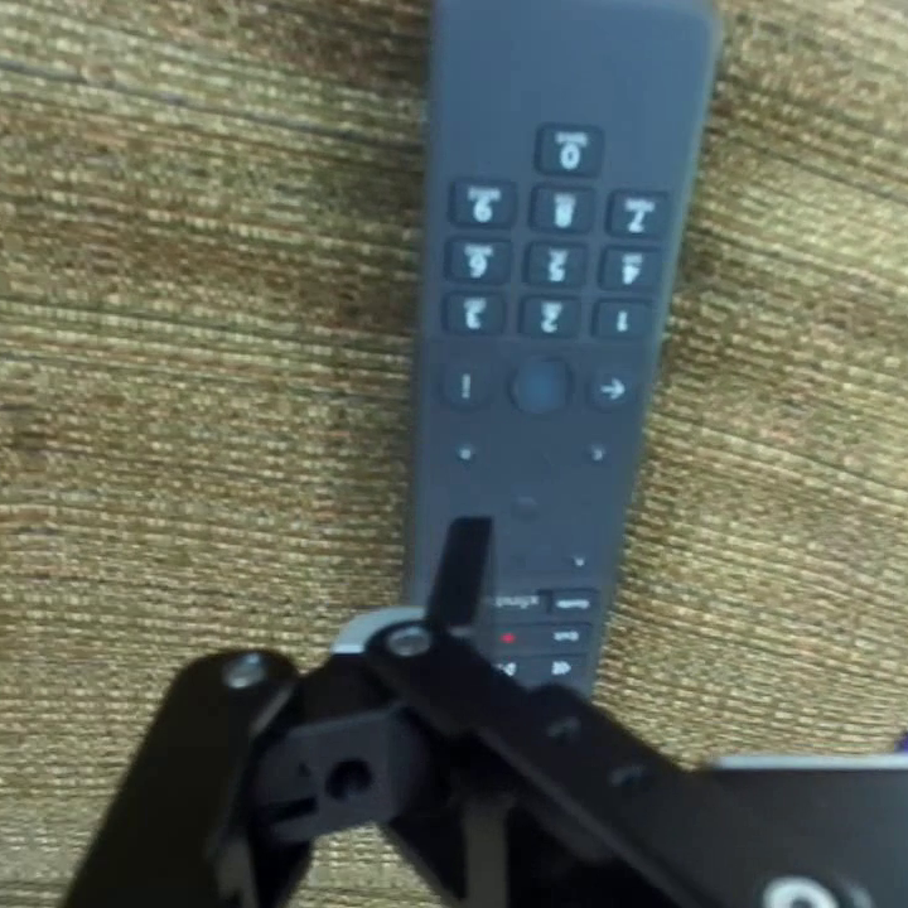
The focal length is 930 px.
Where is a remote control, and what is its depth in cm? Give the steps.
Location: (552, 290)
Endpoints: (419, 334), (660, 347)
Apparent size = √((660 − 419)² + (347 − 334)²) = 241 px
Actual size ≈ 4.4 cm
Distance from the camera = focal length × actual size / apparent size = 930 × 4.4 / 241 = 17.0 cm
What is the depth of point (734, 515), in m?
0.213
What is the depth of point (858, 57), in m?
0.170
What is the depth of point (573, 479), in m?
0.182
